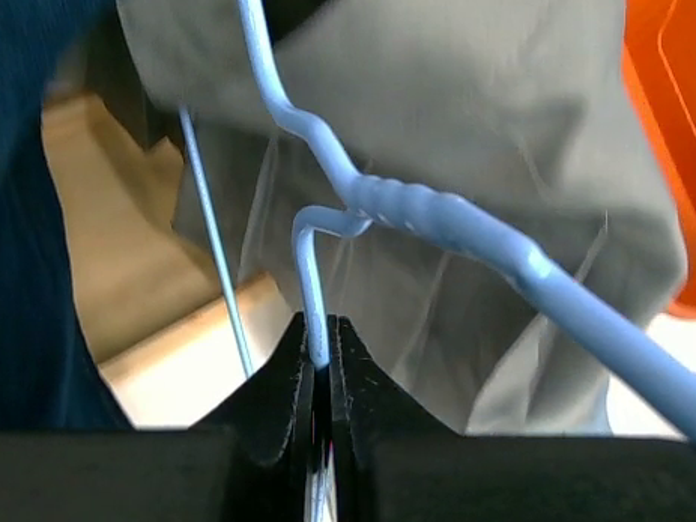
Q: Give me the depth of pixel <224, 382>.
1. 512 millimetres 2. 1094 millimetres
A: 1.
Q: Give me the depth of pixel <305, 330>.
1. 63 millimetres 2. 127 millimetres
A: 2.
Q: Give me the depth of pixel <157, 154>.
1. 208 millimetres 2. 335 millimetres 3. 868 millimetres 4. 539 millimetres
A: 4.
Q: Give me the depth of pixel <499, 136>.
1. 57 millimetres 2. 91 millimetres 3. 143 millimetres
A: 3.
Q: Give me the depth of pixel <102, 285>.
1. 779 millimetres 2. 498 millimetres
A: 2.
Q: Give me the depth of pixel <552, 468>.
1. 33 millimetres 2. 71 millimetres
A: 1.
